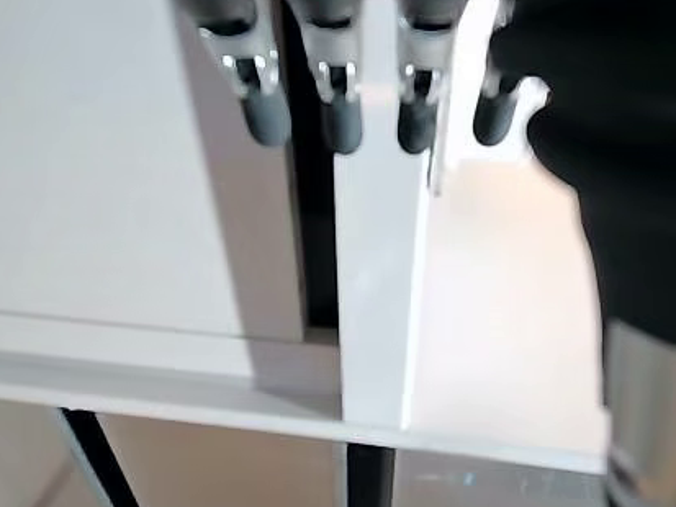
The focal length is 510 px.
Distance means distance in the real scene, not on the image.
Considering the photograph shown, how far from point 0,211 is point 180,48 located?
0.18 m

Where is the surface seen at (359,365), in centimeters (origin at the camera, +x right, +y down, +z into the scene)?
(1.4, 7.4, 33.2)

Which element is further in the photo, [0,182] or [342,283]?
[0,182]

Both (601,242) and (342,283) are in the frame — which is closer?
(601,242)

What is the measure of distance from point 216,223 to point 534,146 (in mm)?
288

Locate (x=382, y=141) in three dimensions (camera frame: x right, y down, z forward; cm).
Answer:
(2.2, -5.4, 25.3)

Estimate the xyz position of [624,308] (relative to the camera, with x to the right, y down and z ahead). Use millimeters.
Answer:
(38, 7, 63)

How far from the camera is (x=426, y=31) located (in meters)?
0.14

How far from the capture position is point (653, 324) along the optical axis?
0.06 metres

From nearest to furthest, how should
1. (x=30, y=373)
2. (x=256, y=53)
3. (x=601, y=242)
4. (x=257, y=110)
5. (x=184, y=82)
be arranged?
1. (x=601, y=242)
2. (x=256, y=53)
3. (x=257, y=110)
4. (x=184, y=82)
5. (x=30, y=373)

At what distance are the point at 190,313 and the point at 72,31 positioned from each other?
0.18 metres

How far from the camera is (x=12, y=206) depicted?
1.199 ft

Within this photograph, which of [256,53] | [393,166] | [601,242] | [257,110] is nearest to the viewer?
[601,242]

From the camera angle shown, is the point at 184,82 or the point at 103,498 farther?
the point at 103,498

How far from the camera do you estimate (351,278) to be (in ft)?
0.98

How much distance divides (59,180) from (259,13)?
10.45 inches

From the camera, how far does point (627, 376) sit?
6.7 cm

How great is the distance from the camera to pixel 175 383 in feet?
1.32

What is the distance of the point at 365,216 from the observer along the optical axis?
27.6 centimetres

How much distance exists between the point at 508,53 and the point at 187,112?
0.27 m

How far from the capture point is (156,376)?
41.0 centimetres

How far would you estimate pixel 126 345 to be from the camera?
409 mm

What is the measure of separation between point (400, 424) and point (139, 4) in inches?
11.44
